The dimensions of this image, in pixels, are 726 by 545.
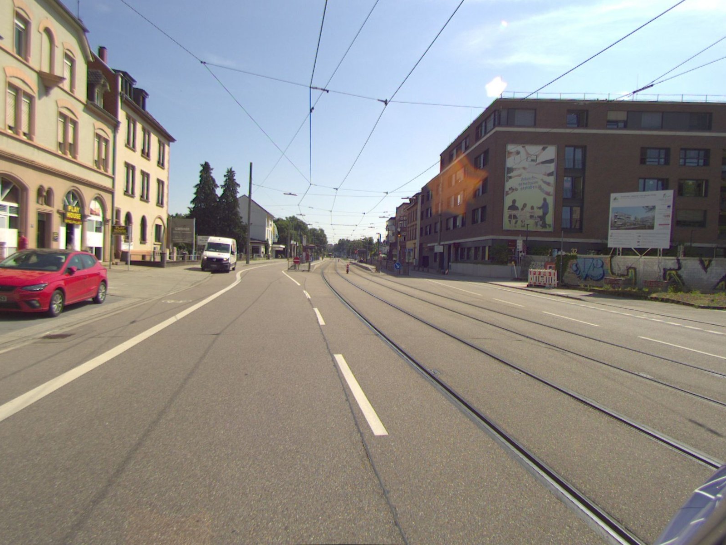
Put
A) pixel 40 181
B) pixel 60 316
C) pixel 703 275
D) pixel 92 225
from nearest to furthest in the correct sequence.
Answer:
pixel 60 316 < pixel 40 181 < pixel 703 275 < pixel 92 225

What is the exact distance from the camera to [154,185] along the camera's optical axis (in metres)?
37.8

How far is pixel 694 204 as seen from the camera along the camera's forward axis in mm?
45141

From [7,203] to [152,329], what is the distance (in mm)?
16717

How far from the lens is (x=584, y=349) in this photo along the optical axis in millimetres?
7928

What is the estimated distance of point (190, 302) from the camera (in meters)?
13.3

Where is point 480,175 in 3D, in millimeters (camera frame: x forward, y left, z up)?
(50289, -13012, 10344)

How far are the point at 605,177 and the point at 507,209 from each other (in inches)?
391

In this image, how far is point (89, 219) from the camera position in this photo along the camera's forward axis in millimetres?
27028

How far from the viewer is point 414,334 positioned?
858 cm

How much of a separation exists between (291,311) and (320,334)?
132 inches

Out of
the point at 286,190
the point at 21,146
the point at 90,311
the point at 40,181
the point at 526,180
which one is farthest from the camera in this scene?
the point at 286,190

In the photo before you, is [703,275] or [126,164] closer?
[703,275]

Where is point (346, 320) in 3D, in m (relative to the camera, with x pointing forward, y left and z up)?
(10.04, 0.37, -1.03)

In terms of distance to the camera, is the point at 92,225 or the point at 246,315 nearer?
the point at 246,315

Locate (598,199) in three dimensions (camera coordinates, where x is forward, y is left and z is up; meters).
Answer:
(45.32, -23.28, 6.99)

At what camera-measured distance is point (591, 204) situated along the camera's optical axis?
4537 centimetres

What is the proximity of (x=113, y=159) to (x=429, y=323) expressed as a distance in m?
27.8

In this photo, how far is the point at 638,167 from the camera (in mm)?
45166

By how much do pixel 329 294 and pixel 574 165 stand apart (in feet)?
126

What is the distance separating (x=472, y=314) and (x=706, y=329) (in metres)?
5.98

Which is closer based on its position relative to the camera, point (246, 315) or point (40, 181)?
point (246, 315)

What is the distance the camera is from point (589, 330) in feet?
33.6
